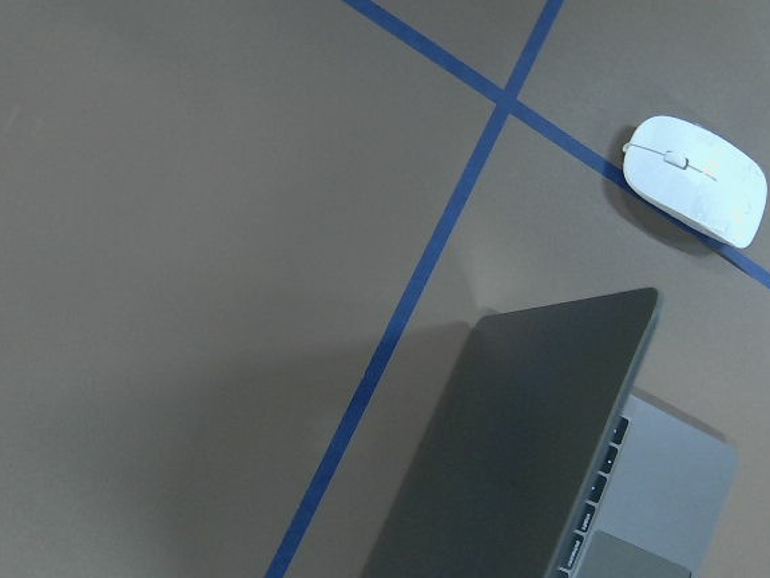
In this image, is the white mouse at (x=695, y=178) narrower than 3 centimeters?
no
